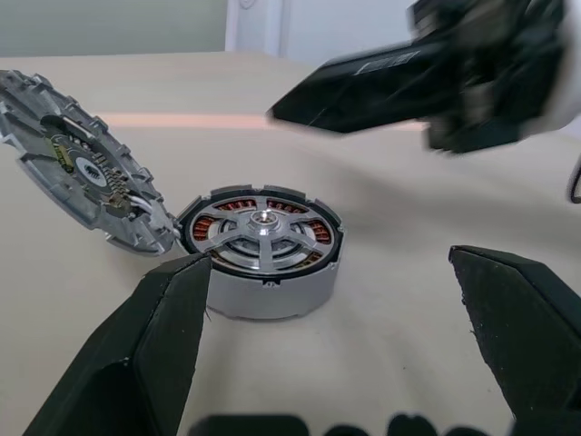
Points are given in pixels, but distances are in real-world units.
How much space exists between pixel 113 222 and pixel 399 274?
0.471ft

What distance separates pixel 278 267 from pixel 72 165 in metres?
0.085

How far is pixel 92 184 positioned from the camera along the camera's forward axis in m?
0.123

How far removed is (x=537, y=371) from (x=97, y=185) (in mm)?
137

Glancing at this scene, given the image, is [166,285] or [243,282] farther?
[243,282]

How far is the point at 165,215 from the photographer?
15.3 cm

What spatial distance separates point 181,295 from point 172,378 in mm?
17

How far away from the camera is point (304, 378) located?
0.438 ft

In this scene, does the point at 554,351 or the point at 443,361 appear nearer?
the point at 554,351

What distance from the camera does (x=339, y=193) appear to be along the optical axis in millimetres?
263

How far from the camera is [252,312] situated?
5.91 inches

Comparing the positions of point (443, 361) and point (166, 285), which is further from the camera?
point (443, 361)

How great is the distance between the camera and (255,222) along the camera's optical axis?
0.170 metres

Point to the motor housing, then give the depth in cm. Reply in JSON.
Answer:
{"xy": [264, 272], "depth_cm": 14.8}

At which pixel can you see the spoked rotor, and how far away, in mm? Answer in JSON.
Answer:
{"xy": [264, 227], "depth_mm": 168}

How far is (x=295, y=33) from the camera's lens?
100.7 cm

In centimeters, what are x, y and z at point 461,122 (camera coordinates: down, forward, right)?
(-4.0, 14.5, 7.0)

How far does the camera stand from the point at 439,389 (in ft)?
0.448

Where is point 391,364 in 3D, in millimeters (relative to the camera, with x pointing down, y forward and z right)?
(59, 144, 41)
